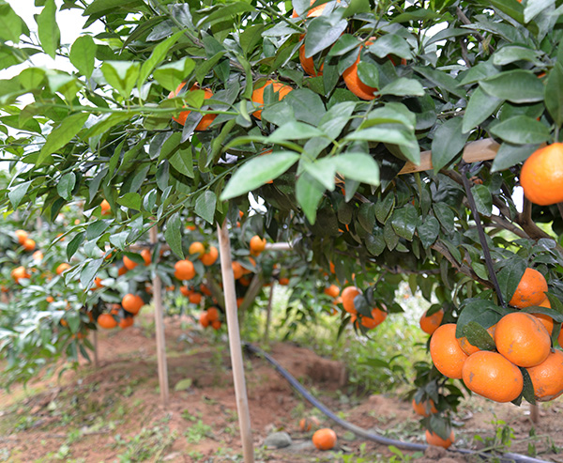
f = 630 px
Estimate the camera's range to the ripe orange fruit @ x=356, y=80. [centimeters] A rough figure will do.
74

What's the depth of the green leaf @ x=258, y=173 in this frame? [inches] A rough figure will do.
21

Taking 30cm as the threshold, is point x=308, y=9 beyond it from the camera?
yes

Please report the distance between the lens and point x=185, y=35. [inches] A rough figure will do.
30

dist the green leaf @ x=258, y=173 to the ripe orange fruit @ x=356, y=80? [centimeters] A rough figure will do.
27

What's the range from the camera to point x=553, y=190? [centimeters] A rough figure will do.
63

